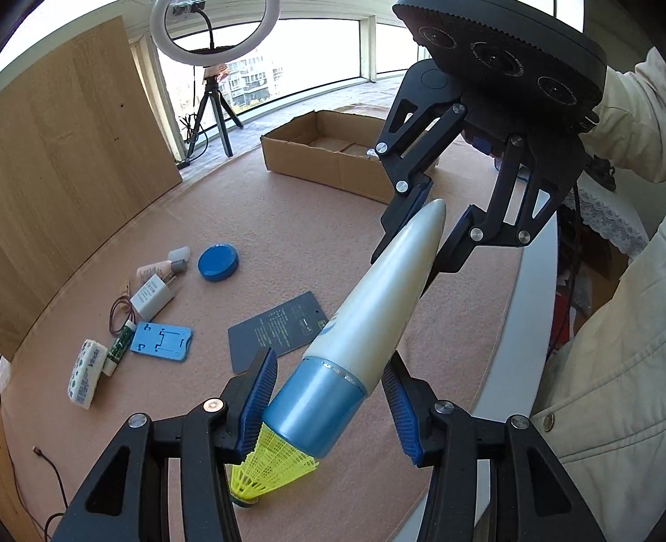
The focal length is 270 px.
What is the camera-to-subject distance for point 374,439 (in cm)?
17.8

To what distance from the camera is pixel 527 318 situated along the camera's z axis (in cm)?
23.6

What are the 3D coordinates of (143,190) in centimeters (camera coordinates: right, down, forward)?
(-35.6, -15.6, 39.6)

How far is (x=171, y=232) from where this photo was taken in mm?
351

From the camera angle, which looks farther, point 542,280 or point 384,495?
point 542,280

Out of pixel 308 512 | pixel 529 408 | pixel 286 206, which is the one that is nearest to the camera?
pixel 308 512

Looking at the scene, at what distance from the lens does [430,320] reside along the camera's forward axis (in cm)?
24.3

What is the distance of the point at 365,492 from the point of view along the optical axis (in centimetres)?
15.0

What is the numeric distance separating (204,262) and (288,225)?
4.54 inches

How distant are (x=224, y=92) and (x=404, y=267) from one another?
75.8cm

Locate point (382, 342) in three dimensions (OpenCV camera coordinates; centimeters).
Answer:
(1.7, 2.4, 8.8)

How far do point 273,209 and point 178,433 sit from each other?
33.4 centimetres

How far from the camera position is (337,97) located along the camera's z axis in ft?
2.564

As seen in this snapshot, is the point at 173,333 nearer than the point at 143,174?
Yes

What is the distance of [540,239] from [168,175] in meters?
0.656

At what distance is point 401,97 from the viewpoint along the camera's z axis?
5.37 inches

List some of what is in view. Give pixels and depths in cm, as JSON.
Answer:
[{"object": "blue cap", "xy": [316, 407], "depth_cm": 7.2}, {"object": "yellow shuttlecock", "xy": [271, 470], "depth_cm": 13.6}, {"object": "cardboard box", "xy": [327, 159], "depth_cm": 34.8}, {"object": "pink mat", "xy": [306, 247], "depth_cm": 31.2}]

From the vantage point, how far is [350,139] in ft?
1.585
